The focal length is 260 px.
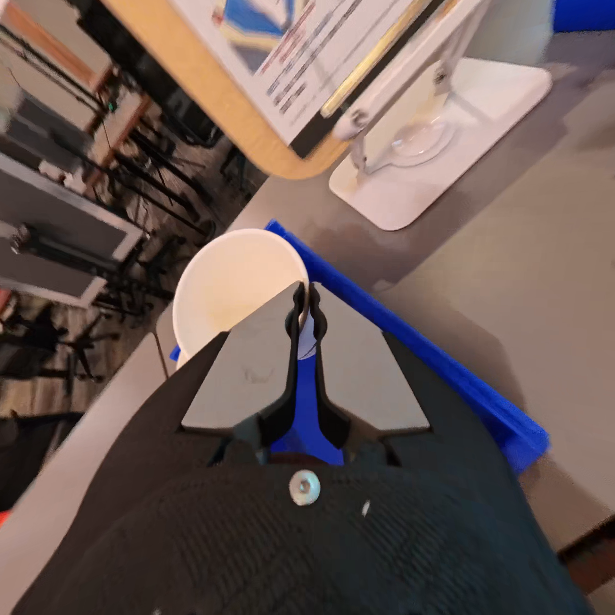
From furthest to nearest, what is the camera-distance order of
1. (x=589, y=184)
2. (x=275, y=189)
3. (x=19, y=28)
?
(x=19, y=28) → (x=275, y=189) → (x=589, y=184)

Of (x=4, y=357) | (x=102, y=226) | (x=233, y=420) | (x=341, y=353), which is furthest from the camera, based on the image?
(x=4, y=357)

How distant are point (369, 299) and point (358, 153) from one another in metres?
0.21

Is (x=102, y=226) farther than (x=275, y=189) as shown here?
Yes

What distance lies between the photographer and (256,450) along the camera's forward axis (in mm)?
72

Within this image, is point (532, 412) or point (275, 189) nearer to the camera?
point (532, 412)

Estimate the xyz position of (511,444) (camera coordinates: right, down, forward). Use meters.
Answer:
(0.135, 0.091, 0.171)

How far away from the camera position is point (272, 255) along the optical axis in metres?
0.16

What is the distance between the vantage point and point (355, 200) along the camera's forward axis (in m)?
0.36

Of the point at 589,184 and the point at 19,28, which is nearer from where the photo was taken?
the point at 589,184

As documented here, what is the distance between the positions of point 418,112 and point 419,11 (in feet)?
0.62

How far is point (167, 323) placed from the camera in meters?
0.54

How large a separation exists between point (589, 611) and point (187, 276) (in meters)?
0.18

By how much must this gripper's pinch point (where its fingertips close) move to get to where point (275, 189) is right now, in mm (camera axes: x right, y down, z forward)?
(-58, -202, 321)

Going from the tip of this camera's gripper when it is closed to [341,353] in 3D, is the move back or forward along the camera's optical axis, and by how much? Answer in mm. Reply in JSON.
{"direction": "back", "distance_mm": 66}

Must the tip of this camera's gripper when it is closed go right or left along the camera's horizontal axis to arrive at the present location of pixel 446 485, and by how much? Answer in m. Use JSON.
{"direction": "right", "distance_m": 0.029}

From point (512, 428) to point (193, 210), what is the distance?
2534 mm

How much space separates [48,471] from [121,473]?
2.987 ft

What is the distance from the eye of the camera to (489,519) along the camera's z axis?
48 mm

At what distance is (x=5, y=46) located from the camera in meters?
2.96

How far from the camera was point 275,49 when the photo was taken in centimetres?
17.5

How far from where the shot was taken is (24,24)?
8.958 ft

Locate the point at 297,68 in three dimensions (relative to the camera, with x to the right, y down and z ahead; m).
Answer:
(-0.007, -0.169, 0.182)

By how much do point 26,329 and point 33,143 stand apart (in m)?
1.50

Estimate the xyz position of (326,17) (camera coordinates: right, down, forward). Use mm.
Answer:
(12, -192, 171)

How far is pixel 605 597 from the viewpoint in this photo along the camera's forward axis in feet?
0.53

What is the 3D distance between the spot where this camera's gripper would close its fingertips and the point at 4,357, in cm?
284.9
